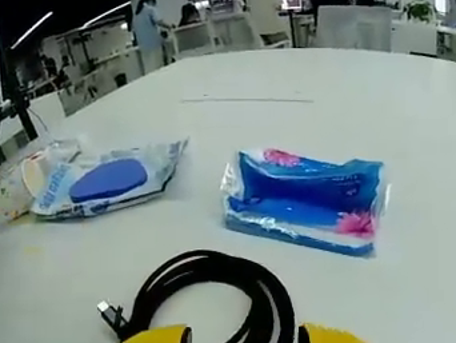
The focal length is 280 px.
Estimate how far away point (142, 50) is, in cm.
330.0
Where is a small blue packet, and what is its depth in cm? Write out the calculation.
Position in the image: (287, 196)
Edge pixels: (223, 191), (382, 210)
Apparent span = √((382 − 223)² + (210 − 191)²) = 160 px
Actual span ≈ 13.6 cm
Distance = focal length × actual span ÷ apparent span = 280 × 13.6 ÷ 160 = 23.8 cm
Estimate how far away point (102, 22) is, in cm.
430.3
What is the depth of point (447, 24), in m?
2.156
